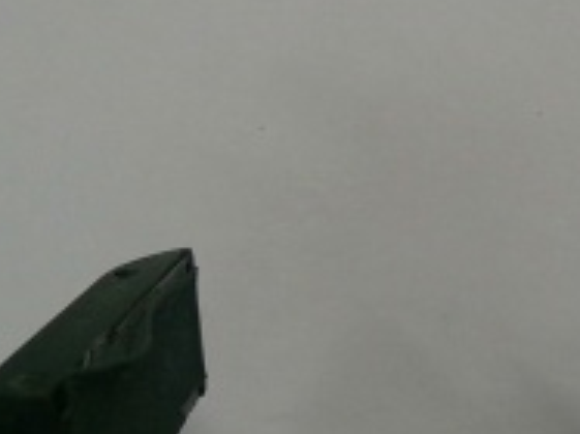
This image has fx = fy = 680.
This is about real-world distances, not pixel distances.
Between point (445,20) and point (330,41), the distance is 3.1 centimetres.
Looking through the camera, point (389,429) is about 12.1 centimetres away.
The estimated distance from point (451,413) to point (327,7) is 11.2 centimetres.
